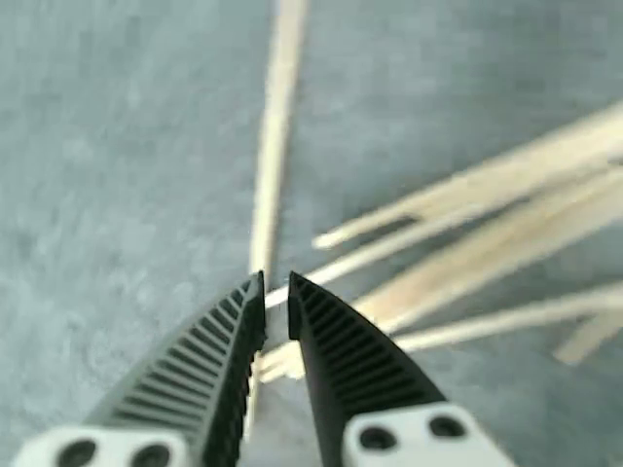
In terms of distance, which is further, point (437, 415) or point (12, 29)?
point (12, 29)

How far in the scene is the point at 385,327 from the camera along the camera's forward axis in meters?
0.193

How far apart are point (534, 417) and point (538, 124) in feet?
0.418

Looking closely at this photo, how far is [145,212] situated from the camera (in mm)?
195

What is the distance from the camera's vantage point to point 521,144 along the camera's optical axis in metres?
0.183

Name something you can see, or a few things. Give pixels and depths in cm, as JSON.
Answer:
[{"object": "lone chopstick", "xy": [277, 145], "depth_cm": 18.8}]

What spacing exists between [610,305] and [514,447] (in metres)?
0.075

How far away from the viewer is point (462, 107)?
0.183 m

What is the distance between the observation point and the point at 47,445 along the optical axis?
6.8 centimetres

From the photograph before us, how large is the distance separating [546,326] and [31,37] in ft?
0.835

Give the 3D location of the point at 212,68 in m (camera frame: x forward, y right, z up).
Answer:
(0.187, -0.041, 0.070)

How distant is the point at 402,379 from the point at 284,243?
114mm

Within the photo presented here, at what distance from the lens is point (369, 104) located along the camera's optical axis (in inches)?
7.29

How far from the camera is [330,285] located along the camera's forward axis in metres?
0.195

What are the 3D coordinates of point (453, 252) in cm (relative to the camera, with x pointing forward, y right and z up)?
(18.9, 6.2, -0.8)

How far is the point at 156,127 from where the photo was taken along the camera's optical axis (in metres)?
0.191

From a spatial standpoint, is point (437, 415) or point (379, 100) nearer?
point (437, 415)
